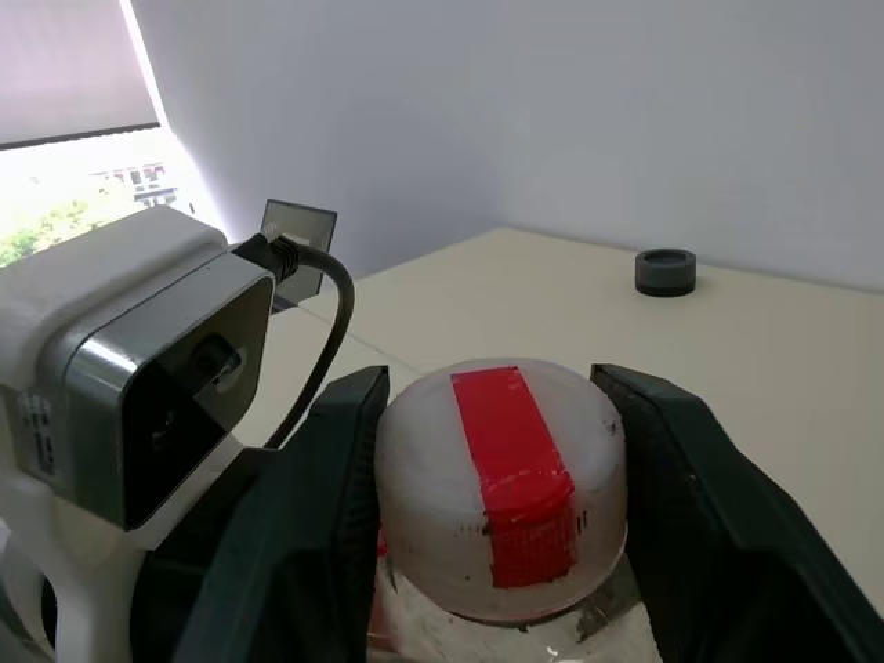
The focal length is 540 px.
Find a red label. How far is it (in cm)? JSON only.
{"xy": [526, 484], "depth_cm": 7.0}
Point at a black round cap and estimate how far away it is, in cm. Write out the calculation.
Location: (665, 270)
Opposite edges: (636, 272), (695, 272)
Apparent size = 695 - 636 = 59 px
Real size: about 5.9 cm
Distance = focal length * real size / apparent size = 540 * 5.9 / 59 = 54.0 cm
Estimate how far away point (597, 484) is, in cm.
7.2
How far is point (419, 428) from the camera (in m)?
0.08
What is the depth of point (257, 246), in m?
0.13
